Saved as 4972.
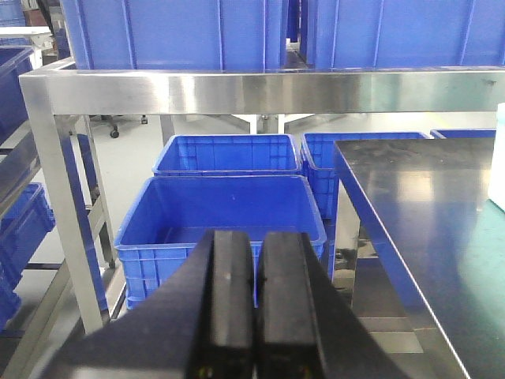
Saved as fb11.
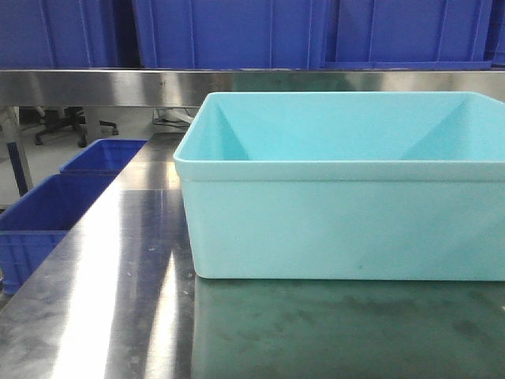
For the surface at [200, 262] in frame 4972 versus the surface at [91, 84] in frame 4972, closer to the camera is the surface at [200, 262] in frame 4972.
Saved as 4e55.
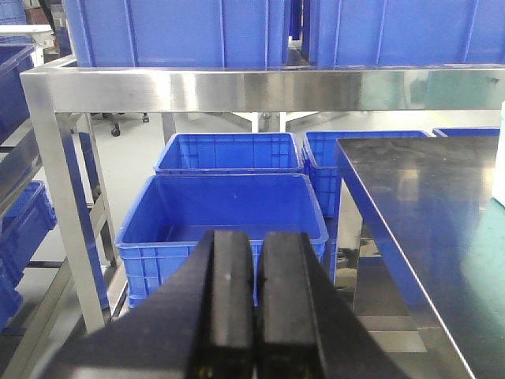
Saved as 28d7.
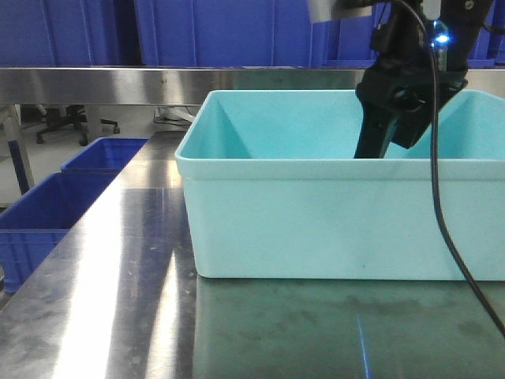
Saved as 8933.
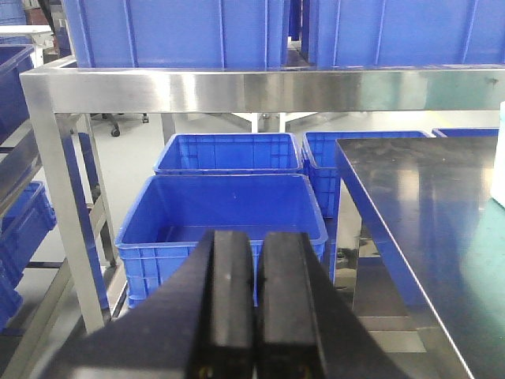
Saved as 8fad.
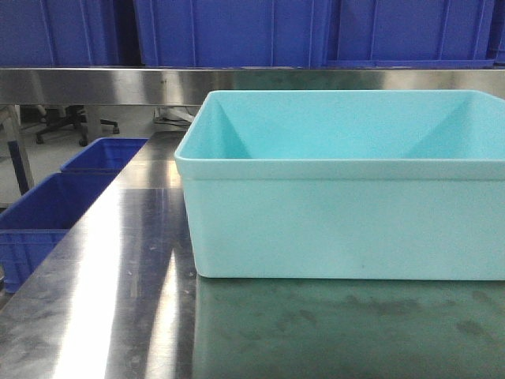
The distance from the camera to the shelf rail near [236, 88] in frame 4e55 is five hundred forty-four millimetres.
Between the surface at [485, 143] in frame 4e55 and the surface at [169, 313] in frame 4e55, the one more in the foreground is the surface at [169, 313] in frame 4e55.
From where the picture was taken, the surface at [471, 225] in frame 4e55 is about three hundred seventy-seven millimetres away.
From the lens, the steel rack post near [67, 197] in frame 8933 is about six hundred fifteen millimetres away.
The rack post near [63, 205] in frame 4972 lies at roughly six hundred eighteen millimetres from the camera.
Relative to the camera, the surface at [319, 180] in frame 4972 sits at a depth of one thousand fifty-three millimetres.
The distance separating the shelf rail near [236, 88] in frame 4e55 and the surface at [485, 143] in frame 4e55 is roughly three hundred sixty millimetres.
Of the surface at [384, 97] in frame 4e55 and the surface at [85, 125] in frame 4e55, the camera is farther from the surface at [85, 125] in frame 4e55.
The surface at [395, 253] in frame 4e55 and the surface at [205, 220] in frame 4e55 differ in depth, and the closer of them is the surface at [395, 253] in frame 4e55.
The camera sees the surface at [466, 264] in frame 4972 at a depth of three hundred twenty-seven millimetres.
